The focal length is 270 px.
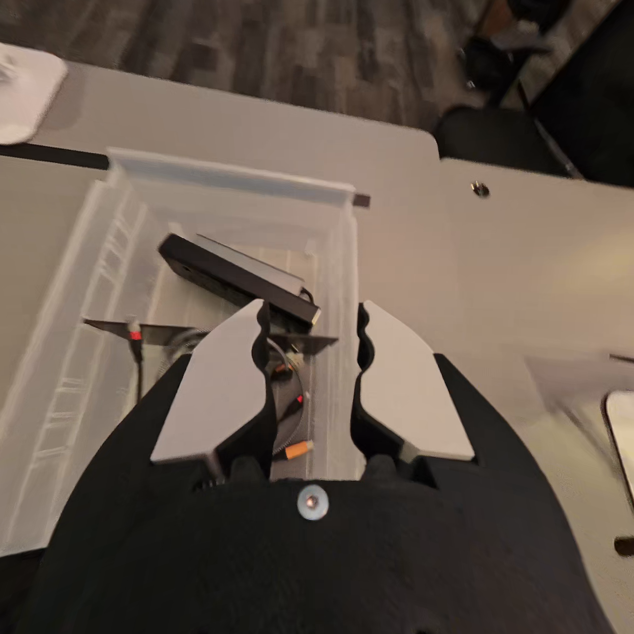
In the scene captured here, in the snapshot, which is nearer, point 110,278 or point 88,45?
point 110,278

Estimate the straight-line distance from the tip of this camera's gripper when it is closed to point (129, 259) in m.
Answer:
0.207

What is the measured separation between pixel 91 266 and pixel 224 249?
13.1 centimetres

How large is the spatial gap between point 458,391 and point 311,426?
0.220 metres

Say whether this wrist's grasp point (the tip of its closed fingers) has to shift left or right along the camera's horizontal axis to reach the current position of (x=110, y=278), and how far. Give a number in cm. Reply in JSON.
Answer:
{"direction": "left", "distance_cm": 17.3}

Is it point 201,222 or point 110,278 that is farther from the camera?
point 201,222

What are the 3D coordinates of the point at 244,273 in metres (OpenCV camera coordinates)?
(-0.070, -0.042, 0.258)

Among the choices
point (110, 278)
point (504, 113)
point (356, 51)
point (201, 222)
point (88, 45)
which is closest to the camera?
point (110, 278)

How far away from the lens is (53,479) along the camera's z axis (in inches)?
7.26

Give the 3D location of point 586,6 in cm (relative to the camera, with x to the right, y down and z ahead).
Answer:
(249.0, -287.5, 246.0)

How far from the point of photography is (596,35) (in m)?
0.783

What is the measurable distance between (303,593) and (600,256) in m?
0.670

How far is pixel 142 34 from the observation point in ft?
4.682

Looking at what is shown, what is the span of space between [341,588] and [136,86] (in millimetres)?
563

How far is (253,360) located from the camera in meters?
0.090

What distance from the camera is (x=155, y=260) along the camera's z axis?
0.292 m

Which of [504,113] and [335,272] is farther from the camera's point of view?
[504,113]

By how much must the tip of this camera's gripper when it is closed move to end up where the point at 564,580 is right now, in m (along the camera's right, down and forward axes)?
(0.042, 0.050, -0.101)

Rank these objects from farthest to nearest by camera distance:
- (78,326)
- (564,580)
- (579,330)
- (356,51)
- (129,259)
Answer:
(356,51) → (579,330) → (129,259) → (78,326) → (564,580)

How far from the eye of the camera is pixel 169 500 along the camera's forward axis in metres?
0.054

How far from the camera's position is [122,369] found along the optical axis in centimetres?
24.7

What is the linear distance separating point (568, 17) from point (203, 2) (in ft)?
10.061

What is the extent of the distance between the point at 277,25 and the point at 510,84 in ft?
5.042

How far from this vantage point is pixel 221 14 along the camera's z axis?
1.588 metres

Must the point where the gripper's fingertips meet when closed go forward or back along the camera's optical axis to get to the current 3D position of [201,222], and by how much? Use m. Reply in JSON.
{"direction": "forward", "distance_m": 0.146}

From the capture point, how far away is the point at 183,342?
0.259 metres

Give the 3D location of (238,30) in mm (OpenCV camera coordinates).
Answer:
(-462, -1686, 1565)
